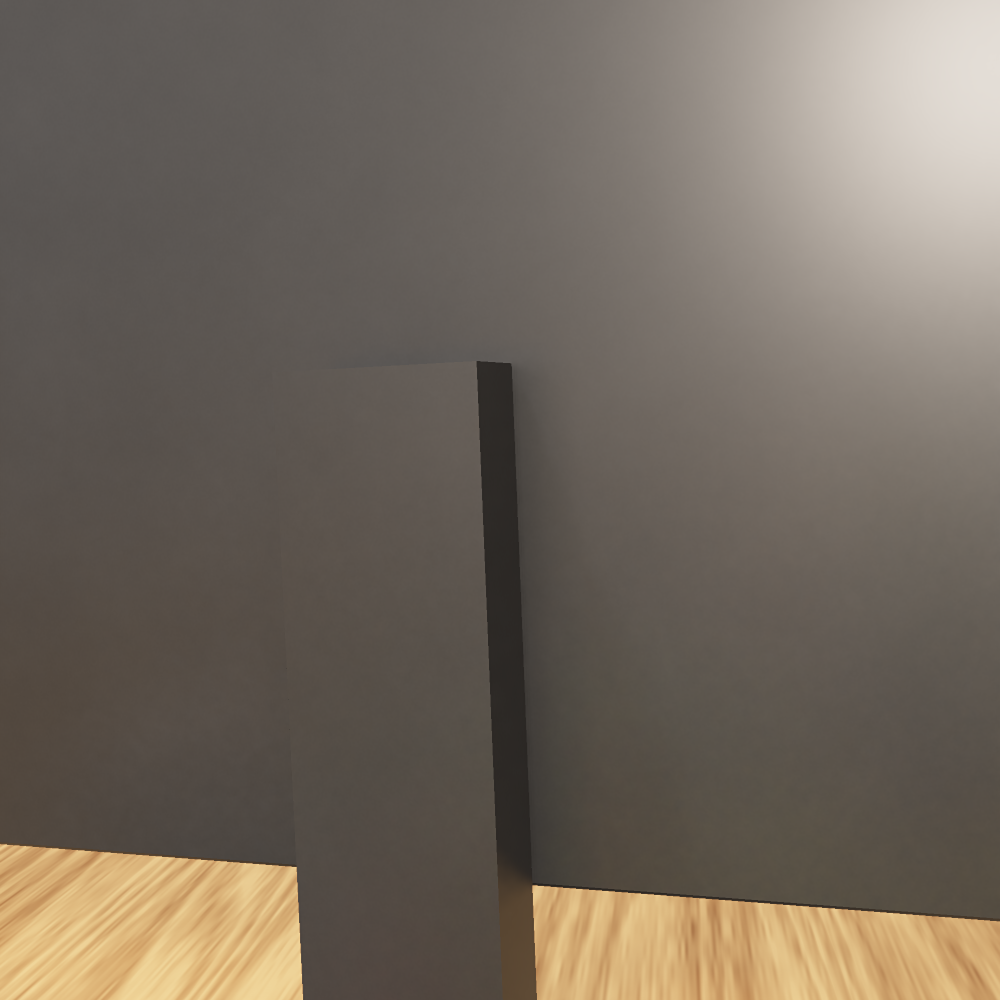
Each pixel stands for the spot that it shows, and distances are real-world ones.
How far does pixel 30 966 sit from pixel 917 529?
0.563 meters

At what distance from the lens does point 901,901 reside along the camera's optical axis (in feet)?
1.129

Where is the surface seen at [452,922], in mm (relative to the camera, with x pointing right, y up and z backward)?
(-12, -104, -356)

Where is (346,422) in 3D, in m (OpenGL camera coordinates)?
(-0.038, 0.019, -0.356)

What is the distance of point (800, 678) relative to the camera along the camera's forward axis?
1.144ft

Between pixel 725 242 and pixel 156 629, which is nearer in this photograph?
pixel 725 242

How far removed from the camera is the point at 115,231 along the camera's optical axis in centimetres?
40.6

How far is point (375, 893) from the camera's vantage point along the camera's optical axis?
36.2cm

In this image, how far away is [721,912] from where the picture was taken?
766 millimetres

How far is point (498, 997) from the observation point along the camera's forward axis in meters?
0.353

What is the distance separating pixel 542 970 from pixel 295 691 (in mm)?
381

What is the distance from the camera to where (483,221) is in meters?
0.369

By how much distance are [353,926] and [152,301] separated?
0.178 m

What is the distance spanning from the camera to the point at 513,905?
361 mm

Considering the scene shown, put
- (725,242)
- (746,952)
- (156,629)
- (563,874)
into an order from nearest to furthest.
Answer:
(725,242)
(563,874)
(156,629)
(746,952)

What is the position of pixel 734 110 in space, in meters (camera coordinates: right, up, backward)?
(0.056, 0.093, -0.345)

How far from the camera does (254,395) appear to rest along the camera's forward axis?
0.395 meters

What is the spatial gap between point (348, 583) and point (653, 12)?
158 mm

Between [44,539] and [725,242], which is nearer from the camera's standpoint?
[725,242]

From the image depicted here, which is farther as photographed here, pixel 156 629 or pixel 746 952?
pixel 746 952

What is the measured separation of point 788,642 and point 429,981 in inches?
4.82

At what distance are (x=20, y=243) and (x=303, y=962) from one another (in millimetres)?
217

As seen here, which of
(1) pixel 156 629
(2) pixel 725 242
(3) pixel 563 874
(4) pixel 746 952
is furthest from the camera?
(4) pixel 746 952
